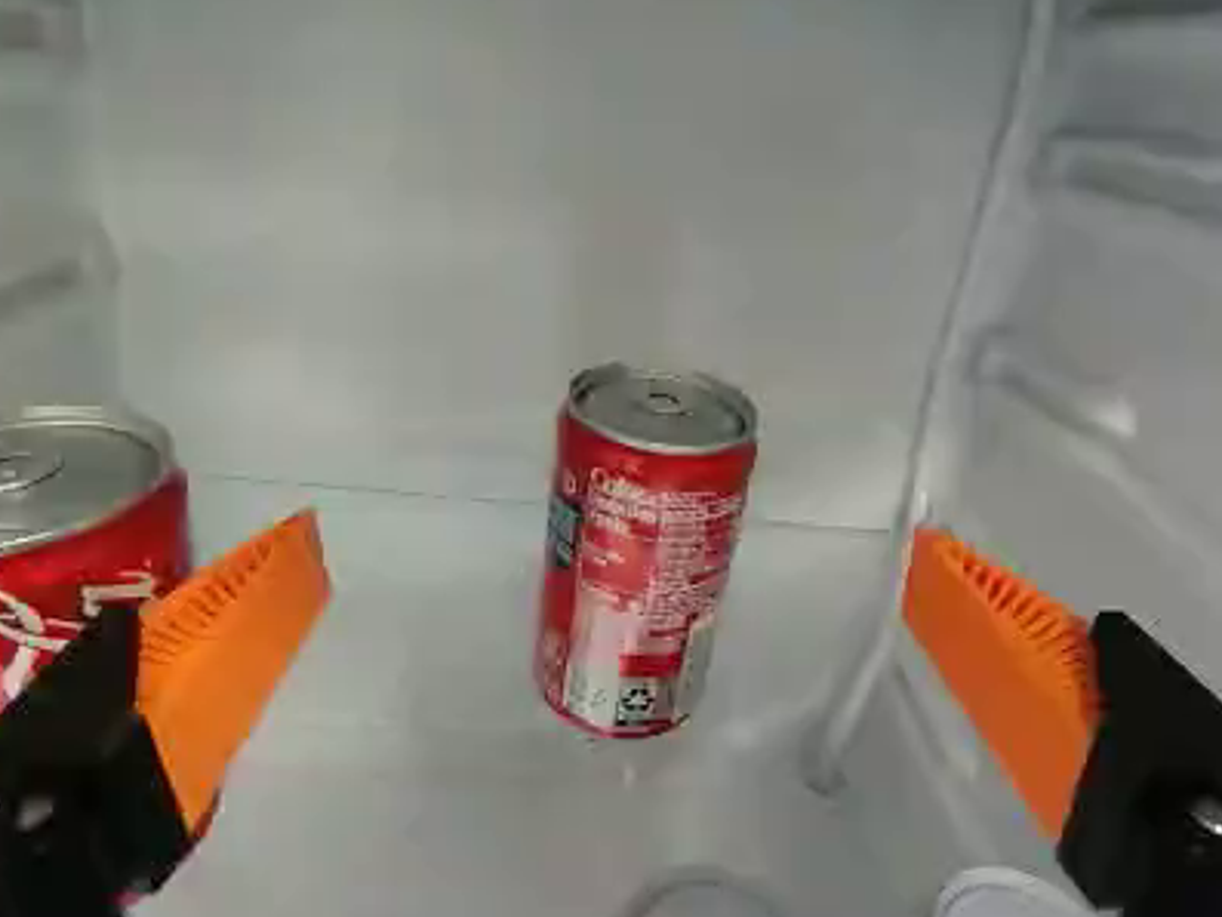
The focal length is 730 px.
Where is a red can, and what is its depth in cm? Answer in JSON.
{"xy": [647, 576], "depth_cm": 19.8}
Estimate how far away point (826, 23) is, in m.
0.283
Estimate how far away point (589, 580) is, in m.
0.203
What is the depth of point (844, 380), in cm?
33.8
